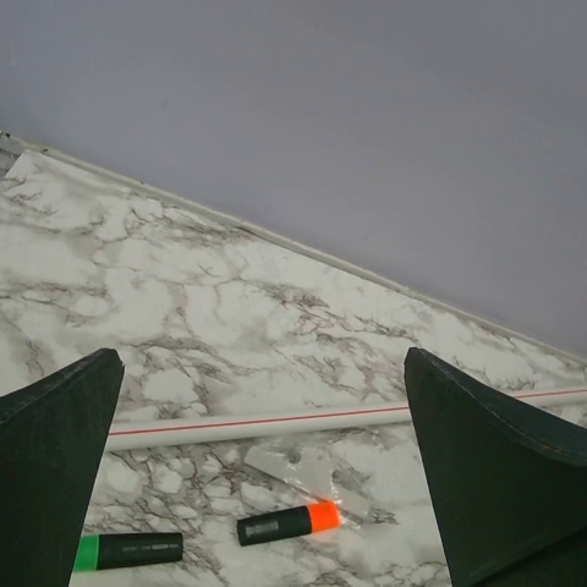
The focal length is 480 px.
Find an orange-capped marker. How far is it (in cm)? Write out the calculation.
Position in the image: (311, 519)
Opposite edges: (237, 534), (338, 513)
Apparent size = sqrt((338 - 237)^2 + (534 - 513)^2) = 103 px
Actual size: about 10.8 cm
Distance from the camera = focal length * actual size / apparent size = 480 * 10.8 / 103 = 50.3 cm
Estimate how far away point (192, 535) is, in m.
0.45
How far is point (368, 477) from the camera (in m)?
0.55
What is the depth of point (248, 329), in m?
0.59
